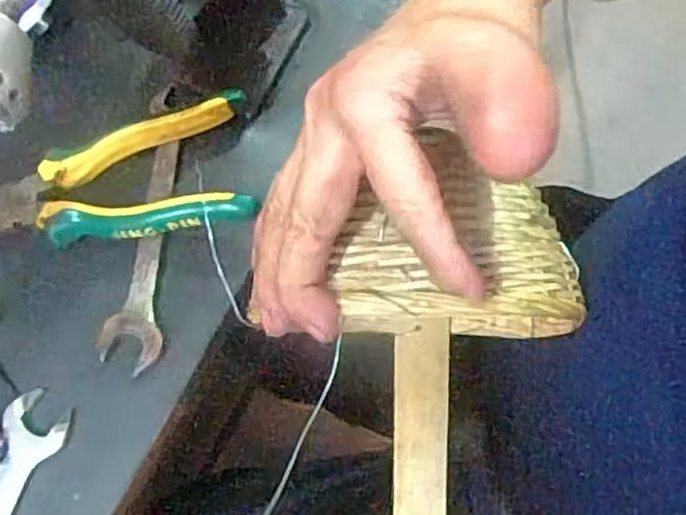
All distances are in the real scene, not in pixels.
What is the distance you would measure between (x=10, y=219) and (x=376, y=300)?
0.887 ft

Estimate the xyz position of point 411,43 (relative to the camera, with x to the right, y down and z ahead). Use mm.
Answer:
(22, -69, 225)

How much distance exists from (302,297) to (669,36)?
45.45 inches

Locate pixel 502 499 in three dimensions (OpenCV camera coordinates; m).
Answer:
(0.089, 0.136, 0.392)

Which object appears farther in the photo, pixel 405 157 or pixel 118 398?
pixel 118 398

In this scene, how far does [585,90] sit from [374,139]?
1.124 metres

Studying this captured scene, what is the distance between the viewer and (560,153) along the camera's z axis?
4.169ft

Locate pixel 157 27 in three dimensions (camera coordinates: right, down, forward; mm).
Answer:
(-114, -142, 428)

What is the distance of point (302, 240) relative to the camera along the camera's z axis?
0.250 m

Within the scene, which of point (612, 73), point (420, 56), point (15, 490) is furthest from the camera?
point (612, 73)

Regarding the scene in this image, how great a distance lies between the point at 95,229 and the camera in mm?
408

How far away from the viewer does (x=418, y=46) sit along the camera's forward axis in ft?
0.736

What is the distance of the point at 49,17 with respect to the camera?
40.4 centimetres

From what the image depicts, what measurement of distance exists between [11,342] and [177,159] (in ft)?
0.473

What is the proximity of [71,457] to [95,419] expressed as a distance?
23mm

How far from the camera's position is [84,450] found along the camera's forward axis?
0.381m

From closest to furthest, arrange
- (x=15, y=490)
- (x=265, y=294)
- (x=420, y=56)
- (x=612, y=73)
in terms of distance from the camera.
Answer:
(x=420, y=56) < (x=265, y=294) < (x=15, y=490) < (x=612, y=73)

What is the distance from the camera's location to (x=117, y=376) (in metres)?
0.393

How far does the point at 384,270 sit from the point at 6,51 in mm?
166

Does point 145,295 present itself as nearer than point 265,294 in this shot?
No

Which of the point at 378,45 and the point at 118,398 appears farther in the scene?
the point at 118,398

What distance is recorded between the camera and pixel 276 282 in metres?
0.259

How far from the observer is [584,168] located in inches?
50.45
